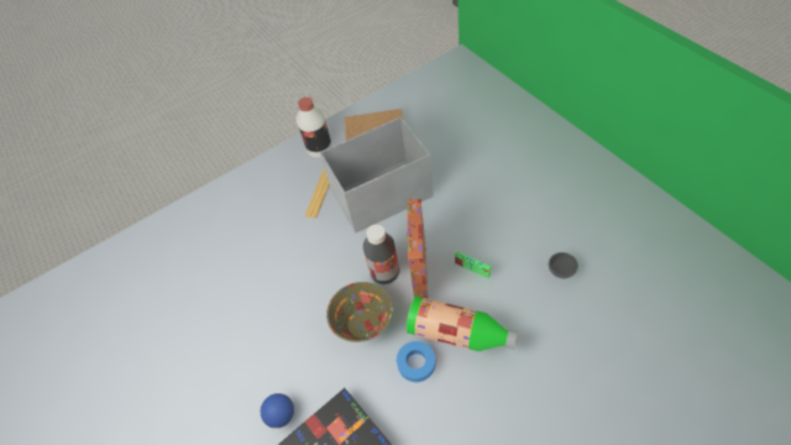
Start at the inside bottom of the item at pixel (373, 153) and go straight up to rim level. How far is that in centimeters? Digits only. 12.0
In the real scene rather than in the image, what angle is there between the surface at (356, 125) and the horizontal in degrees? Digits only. 0
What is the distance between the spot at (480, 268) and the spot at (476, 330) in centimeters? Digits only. 13.9
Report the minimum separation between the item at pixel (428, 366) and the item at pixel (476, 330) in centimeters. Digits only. 0.7
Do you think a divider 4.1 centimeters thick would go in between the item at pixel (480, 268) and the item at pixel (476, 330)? Yep.
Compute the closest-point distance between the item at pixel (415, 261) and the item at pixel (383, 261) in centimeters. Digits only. 2.6
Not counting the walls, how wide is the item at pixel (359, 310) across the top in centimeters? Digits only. 10.3
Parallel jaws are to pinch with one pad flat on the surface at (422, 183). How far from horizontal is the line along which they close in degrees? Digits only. 0
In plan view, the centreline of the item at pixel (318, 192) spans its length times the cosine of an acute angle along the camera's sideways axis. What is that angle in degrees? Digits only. 76
